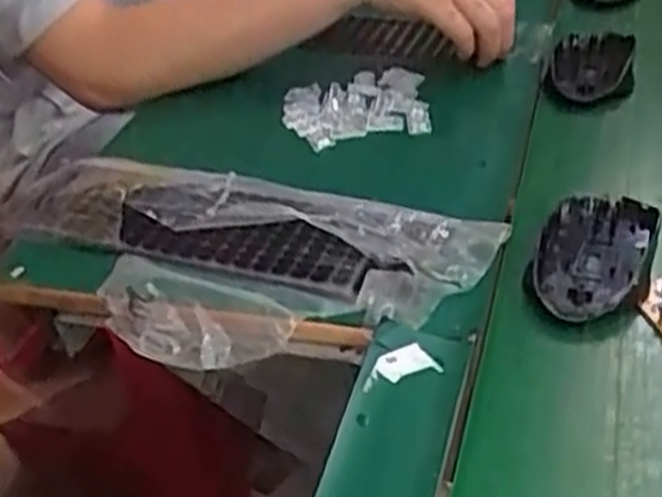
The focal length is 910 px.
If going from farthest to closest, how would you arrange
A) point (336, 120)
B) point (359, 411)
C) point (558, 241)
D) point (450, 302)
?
point (336, 120) → point (558, 241) → point (450, 302) → point (359, 411)

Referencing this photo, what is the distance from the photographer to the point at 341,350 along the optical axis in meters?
0.48

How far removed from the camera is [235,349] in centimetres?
49.3

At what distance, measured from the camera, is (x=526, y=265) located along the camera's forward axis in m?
0.52

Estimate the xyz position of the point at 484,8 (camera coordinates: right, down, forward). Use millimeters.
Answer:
(110, -171, 644)

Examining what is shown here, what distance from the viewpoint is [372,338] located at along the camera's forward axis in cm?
46.4

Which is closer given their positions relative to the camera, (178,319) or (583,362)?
(583,362)

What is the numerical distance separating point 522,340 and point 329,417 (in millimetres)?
154

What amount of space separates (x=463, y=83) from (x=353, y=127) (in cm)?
11.4

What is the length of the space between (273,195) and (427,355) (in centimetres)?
16.0

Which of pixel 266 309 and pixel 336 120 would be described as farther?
pixel 336 120

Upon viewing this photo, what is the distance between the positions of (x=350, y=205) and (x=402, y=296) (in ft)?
0.27

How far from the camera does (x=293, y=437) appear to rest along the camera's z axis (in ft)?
1.92

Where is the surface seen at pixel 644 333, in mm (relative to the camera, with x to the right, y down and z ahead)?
(164, 45, 468)

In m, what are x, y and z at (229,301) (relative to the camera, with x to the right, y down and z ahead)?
(-0.057, 0.030, 0.512)

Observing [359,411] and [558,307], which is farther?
[558,307]

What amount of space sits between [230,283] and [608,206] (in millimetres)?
230

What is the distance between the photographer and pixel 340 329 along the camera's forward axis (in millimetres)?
481

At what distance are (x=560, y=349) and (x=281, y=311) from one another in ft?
0.48

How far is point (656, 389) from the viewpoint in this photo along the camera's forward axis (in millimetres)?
432

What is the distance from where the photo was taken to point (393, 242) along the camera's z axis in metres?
0.51

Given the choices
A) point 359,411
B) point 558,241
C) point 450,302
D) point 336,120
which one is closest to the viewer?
point 359,411

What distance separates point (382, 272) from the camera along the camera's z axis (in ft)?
1.63
